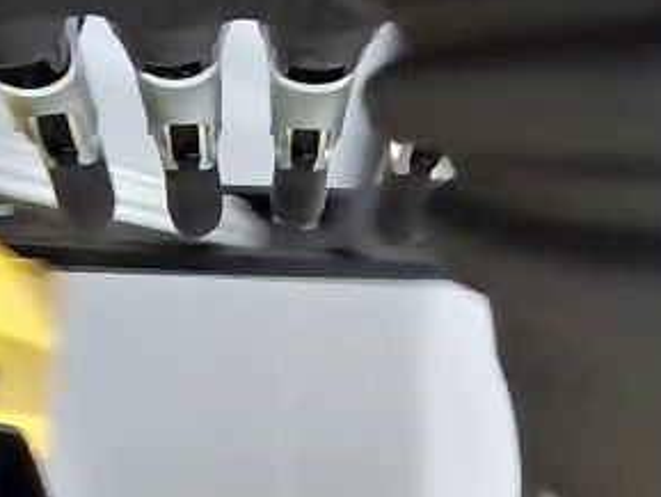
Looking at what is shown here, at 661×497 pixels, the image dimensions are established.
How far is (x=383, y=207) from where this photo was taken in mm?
237

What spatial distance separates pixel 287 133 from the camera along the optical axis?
0.180 meters

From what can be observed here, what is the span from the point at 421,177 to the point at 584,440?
115mm

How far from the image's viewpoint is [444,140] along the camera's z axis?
2.93 inches

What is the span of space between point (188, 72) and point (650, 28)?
11.1 cm

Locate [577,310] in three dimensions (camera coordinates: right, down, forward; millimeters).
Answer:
(24, 7, 75)

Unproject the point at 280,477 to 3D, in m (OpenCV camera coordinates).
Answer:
(-0.040, 0.188, 0.571)

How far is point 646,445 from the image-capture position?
0.310 feet

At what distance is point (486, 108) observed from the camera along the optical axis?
6.9cm

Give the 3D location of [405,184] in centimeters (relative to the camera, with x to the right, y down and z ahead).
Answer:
(2.1, -1.7, 21.6)

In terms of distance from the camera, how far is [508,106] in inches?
2.65

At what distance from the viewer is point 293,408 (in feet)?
1.932

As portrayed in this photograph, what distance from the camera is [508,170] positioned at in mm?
73

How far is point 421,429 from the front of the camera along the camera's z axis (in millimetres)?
602

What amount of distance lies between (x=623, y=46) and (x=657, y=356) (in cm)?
3.2
